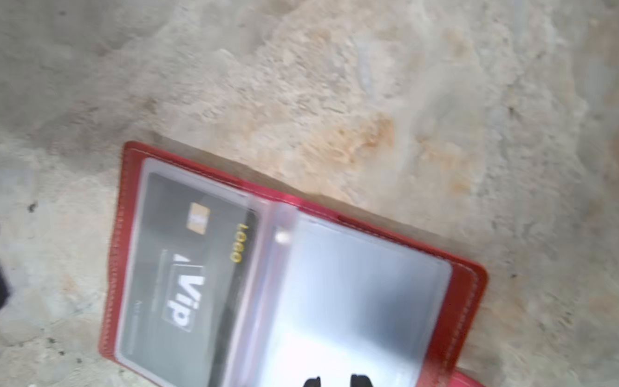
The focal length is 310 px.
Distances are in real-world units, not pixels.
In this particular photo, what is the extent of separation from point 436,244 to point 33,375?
0.24 metres

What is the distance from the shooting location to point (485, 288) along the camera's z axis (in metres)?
0.11

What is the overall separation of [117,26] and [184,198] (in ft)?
0.26

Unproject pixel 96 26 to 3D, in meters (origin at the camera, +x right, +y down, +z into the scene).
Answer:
(-0.097, -0.071, 0.159)

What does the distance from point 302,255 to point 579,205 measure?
0.330ft

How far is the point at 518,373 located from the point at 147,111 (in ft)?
0.61

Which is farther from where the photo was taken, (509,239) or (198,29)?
(198,29)

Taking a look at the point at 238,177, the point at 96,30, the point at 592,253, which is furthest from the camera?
the point at 96,30

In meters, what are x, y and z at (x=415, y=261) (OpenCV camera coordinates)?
(0.041, 0.025, 0.115)

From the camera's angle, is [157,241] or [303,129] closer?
[303,129]

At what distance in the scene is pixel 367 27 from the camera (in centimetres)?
11.9

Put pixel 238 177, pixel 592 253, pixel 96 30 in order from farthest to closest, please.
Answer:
1. pixel 96 30
2. pixel 238 177
3. pixel 592 253

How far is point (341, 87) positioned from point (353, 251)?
6.0 centimetres

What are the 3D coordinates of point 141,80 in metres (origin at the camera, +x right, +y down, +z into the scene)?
(-0.075, -0.047, 0.153)

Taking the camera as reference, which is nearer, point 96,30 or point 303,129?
point 303,129

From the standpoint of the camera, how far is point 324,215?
0.416 feet

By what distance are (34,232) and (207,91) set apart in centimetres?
12.8

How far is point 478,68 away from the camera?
0.11 metres

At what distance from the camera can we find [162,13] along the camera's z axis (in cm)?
14.7

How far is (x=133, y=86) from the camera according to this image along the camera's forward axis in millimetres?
155

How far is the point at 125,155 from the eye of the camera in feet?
0.52

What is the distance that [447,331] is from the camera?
11.3 cm

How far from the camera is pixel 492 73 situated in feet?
0.34
